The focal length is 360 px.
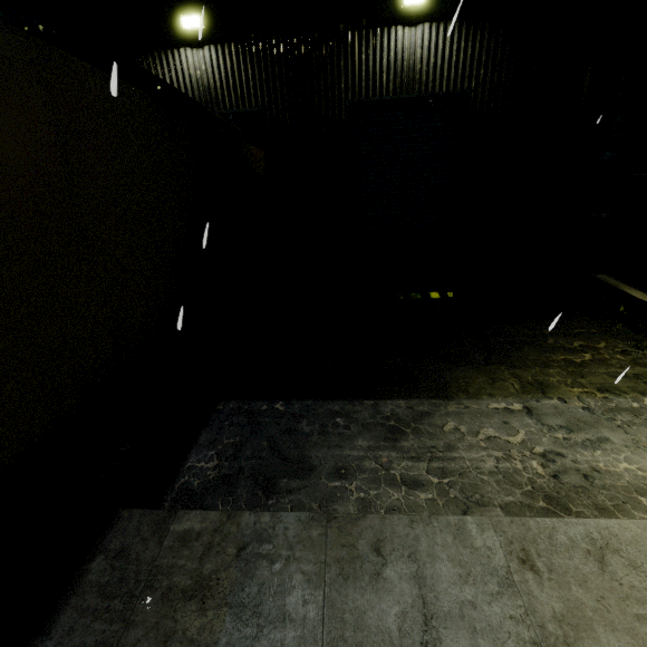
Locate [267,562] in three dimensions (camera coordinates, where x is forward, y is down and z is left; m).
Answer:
(2.51, 1.73, 0.41)

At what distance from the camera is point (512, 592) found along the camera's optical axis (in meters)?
2.30

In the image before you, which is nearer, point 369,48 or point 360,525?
point 360,525

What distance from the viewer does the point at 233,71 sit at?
8790 millimetres

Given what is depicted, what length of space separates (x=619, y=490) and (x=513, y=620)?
227 centimetres

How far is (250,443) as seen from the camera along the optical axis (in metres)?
4.42

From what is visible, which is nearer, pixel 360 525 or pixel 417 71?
pixel 360 525

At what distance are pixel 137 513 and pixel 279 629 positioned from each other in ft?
5.00

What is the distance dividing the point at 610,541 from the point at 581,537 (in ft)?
0.59

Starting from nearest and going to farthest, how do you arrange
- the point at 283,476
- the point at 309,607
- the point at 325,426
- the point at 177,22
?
the point at 309,607, the point at 283,476, the point at 325,426, the point at 177,22

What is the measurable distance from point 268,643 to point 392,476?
2.06m

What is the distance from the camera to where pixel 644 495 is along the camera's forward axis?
3.51 meters

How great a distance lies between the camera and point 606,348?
6.39 meters

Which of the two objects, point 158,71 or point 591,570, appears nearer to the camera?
point 591,570

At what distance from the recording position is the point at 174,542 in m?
2.67

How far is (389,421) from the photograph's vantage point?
4730 mm

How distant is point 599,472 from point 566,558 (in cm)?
179

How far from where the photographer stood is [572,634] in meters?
2.09

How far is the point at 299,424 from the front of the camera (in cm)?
474

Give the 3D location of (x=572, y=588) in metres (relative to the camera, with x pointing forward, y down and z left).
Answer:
(2.31, 1.71, -1.60)

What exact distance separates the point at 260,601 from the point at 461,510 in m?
2.07

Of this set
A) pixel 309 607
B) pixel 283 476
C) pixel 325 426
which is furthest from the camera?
pixel 325 426

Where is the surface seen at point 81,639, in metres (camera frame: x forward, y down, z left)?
(2.13, 1.97, 1.50)
